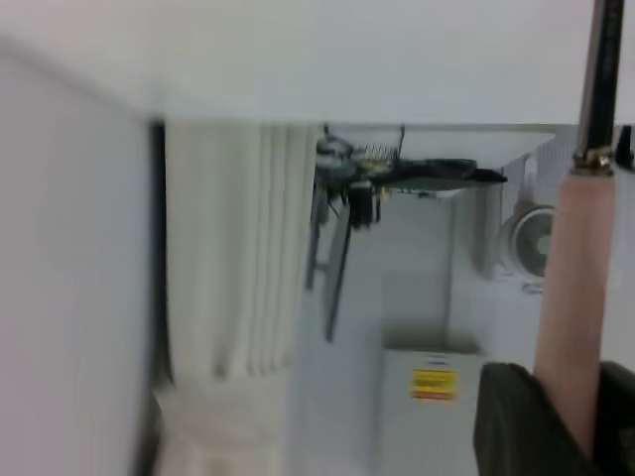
Measured from the camera, the farther of the surface at (490,323) and the surface at (122,168) is the surface at (490,323).
From the lens, the surface at (136,83) is about 0.57 m away.
As the crow flies, the surface at (490,323) to the surface at (187,432) is 2.77 m.
Between the surface at (392,435) and the surface at (113,243), the distance is 2.84 m.
Measured from the camera, the surface at (392,435) sits behind the surface at (187,432) by 2.46 m.
Seen from the camera, the surface at (113,243) lies at a depth of 0.67 m.
